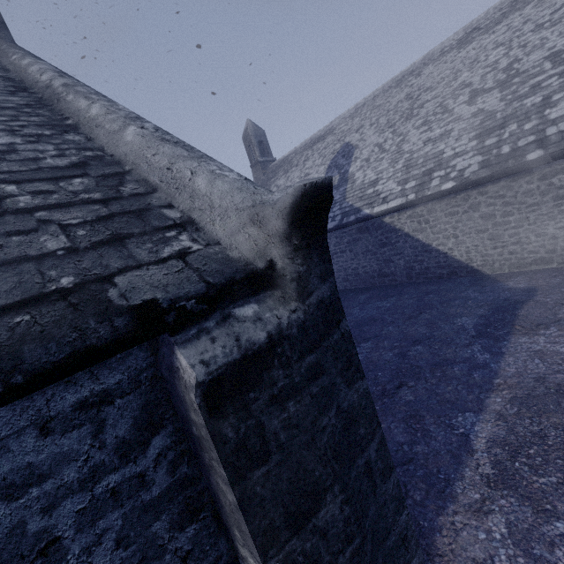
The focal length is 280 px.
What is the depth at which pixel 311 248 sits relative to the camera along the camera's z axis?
1.92 m

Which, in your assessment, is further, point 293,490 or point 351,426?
point 351,426

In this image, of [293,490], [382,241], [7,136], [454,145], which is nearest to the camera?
[293,490]

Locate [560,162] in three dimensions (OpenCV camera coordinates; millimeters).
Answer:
(6794, -2914, 6900)

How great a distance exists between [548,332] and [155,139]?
6694 mm

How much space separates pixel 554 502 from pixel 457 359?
2684 mm

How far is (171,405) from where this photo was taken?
1.63 meters

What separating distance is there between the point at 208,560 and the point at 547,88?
12.0 meters

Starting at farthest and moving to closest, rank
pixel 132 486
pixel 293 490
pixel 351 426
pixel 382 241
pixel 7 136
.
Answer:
pixel 382 241 → pixel 7 136 → pixel 351 426 → pixel 293 490 → pixel 132 486

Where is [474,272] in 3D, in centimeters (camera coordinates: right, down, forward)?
(615, -31, 903)

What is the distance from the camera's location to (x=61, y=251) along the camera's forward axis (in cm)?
166

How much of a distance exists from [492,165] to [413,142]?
3.73m

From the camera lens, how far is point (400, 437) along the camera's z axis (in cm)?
382

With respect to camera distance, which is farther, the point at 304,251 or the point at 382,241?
the point at 382,241

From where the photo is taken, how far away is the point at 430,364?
5.19m

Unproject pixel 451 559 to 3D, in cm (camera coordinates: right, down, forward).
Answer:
(144, 235, 240)

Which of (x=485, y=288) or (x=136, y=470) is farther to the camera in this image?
(x=485, y=288)

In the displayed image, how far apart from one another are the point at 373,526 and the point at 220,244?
2.37 metres

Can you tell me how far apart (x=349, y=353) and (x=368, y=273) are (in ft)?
33.9

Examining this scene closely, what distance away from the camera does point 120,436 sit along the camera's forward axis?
146 cm

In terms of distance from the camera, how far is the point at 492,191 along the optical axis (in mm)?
8017

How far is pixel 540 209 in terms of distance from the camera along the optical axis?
7.42 metres

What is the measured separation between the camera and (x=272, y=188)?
20.0 metres
